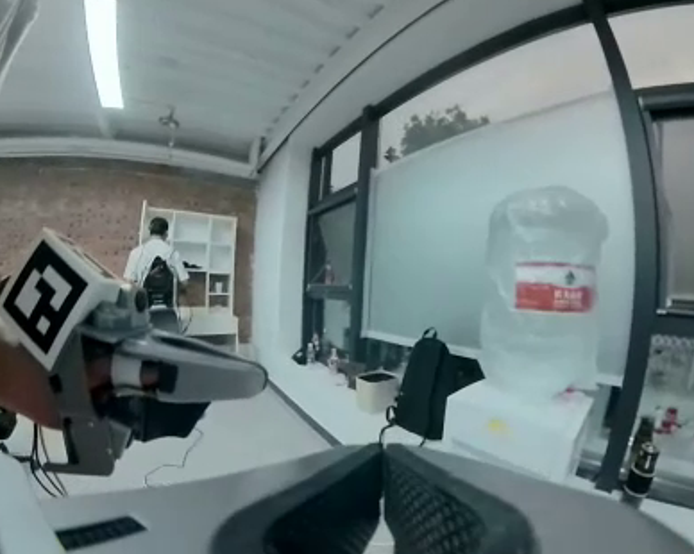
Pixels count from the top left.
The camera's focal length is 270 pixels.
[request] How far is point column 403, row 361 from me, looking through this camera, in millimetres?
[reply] 1671 mm
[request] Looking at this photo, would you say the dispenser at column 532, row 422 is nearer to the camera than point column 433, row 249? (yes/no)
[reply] yes
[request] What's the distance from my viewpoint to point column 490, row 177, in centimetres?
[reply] 119.5 cm
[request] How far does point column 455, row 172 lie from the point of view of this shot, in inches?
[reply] 54.5 in
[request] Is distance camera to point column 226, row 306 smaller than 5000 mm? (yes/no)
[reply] yes
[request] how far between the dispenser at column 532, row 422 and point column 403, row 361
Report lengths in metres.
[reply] 1.310 m
